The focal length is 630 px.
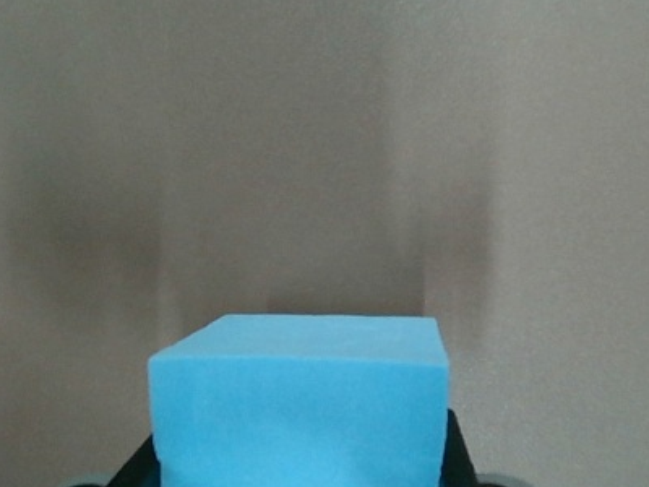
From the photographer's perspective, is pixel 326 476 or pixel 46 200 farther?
pixel 46 200

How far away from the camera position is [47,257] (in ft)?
0.64

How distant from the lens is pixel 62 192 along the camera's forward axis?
19.2cm

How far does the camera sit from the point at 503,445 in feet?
0.63

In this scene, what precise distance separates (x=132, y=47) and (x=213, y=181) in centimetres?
4.6

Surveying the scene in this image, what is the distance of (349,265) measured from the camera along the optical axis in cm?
18.9

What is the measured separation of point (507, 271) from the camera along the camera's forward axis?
187mm

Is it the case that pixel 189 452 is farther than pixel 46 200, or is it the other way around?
pixel 46 200

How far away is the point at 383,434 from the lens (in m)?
0.12

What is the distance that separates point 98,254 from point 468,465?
0.408ft

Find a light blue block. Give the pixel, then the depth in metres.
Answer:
[299,445], 0.126 metres

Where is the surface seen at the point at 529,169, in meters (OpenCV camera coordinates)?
(0.061, -0.022, 0.183)

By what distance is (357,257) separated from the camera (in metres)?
0.19

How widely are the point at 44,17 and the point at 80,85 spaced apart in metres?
0.02

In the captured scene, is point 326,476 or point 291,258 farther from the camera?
point 291,258

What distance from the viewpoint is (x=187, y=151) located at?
0.19 meters

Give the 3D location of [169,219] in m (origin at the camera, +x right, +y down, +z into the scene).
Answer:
(-0.046, -0.007, 0.191)

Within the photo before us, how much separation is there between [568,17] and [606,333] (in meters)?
0.10
